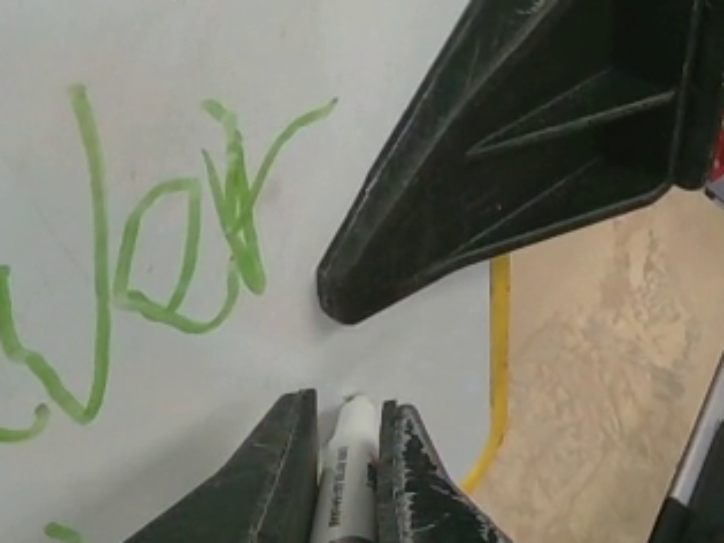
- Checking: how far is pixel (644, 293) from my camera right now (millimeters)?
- It's 531mm away.
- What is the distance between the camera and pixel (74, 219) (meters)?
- 0.128m or so.
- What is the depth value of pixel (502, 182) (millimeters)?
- The camera is 175mm from pixel (502, 182).
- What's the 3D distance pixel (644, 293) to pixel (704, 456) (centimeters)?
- I'd say 10.1cm.
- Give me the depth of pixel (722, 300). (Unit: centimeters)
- I'd estimate 55.3cm.
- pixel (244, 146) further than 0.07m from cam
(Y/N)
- Y.
